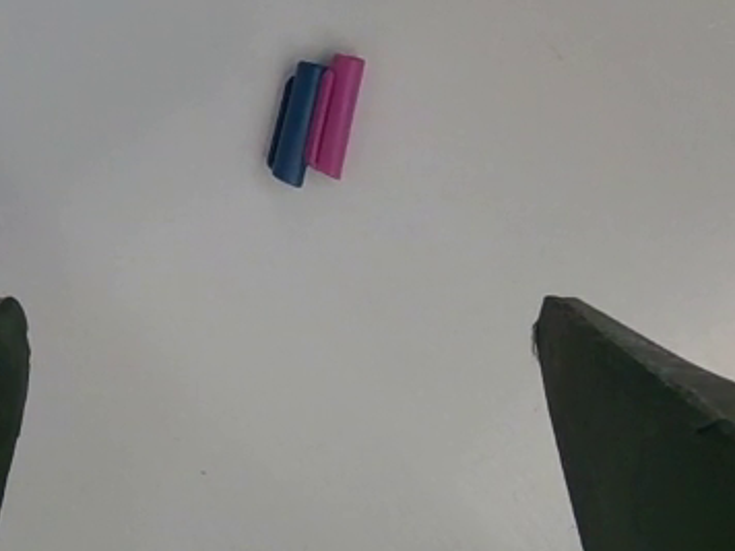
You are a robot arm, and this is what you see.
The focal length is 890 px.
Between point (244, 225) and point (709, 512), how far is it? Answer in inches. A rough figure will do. 9
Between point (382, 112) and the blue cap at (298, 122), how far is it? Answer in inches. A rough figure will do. 1
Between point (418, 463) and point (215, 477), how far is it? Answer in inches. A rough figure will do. 3
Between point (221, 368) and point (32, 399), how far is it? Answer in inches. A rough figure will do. 3
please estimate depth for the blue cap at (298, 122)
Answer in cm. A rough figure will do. 30
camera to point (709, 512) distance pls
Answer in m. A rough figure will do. 0.09
